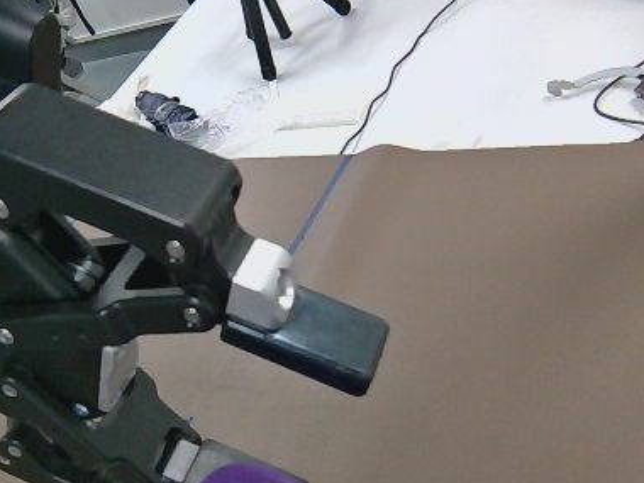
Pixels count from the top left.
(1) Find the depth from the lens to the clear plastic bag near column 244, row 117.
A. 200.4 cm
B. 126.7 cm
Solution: B. 126.7 cm
